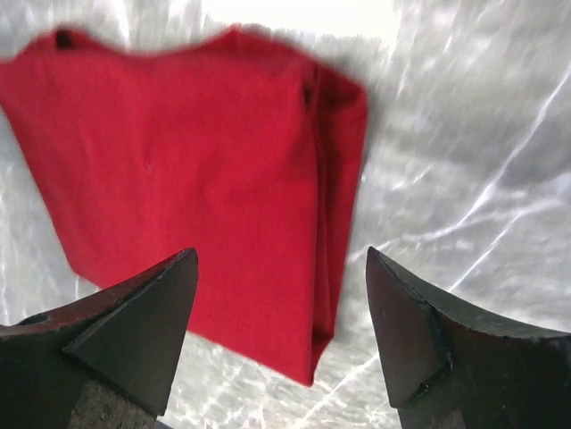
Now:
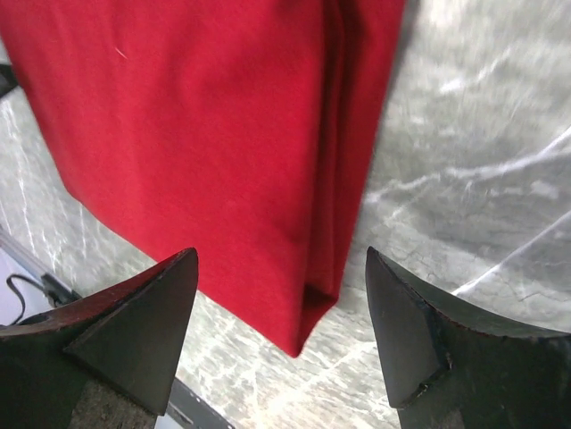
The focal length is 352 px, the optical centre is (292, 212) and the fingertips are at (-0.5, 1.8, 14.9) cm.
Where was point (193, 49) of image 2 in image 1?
[218, 170]
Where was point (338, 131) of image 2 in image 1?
[328, 219]
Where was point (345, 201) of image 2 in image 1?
[335, 263]
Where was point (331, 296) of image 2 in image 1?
[328, 334]
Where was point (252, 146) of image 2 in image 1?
[266, 233]
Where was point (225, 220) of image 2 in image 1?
[244, 287]
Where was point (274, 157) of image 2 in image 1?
[283, 240]
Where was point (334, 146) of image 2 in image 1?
[326, 229]
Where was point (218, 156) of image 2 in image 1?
[237, 242]
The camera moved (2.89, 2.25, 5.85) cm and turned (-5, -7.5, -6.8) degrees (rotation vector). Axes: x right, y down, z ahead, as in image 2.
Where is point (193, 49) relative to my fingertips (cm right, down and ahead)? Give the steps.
Match in image 1: (218, 170)
Lens distortion: small
Corrected for the turn = (218, 170) rotated by (5, 7.5, 6.8) degrees = (272, 134)
Shift in y = 134 - 49 = 85 px
Pixels from centre = 134 - 212 = -78 px
Depth = (focal length × move down - pixels from centre × move ahead) / shift = (352 × 2.25 - (-78) × 5.85) / 85 = (792 - (-456.3)) / 85 = 1248.3 / 85 = 14.7 cm
Right of the camera = (x - centre x) × depth / focal length = (193 - 292) × 14.7 / 352 = -4.1 cm
Down from the camera = (y - centre y) × depth / focal length = (49 - 212) × 14.7 / 352 = -6.8 cm
Offset = (right, down, depth) - fingertips = (-4.1, -6.8, 14.7) - (-0.5, 1.8, 14.9) = (-3.6, -8.6, -0.2) cm
Would the fingertips close on that exact spot? no
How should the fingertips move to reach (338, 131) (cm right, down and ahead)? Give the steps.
Match in image 1: (328, 219)
Lens distortion: small
Corrected for the turn = (328, 219) rotated by (5, 7.5, 6.8) degrees = (376, 195)
Shift in y = 195 - 131 = 64 px
Pixels from centre = 195 - 212 = -17 px
Depth = (focal length × move down - pixels from centre × move ahead) / shift = (352 × 2.25 - (-17) × 5.85) / 64 = (792 - (-99.45)) / 64 = 891.45 / 64 = 13.9 cm
Right of the camera = (x - centre x) × depth / focal length = (338 - 292) × 13.9 / 352 = 1.8 cm
Down from the camera = (y - centre y) × depth / focal length = (131 - 212) × 13.9 / 352 = -3.2 cm
Offset = (right, down, depth) - fingertips = (1.8, -3.2, 13.9) - (-0.5, 1.8, 14.9) = (2.3, -5.0, -1.0) cm
Would the fingertips close on that exact spot? no
